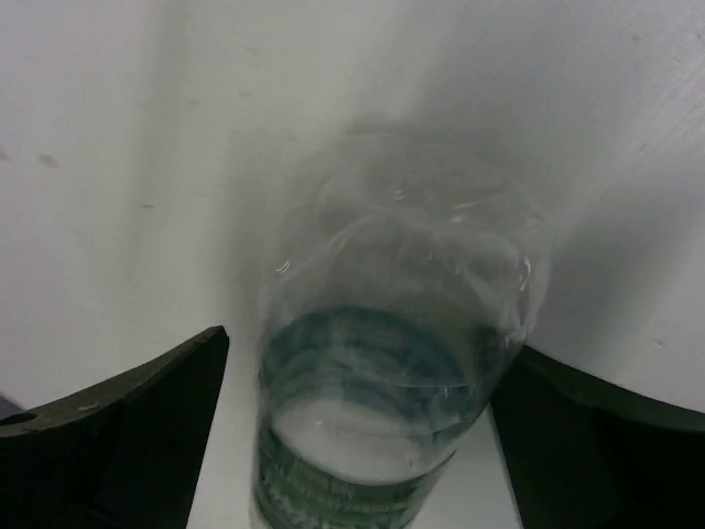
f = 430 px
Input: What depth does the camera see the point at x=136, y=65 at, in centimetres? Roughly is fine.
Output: 14 cm
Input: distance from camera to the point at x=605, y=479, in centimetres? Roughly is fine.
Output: 7 cm
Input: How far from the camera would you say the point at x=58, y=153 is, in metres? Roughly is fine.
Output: 0.18 m
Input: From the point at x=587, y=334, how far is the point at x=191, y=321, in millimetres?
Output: 163 mm
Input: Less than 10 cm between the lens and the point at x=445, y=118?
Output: no
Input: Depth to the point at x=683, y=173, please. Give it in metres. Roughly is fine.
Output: 0.11 m
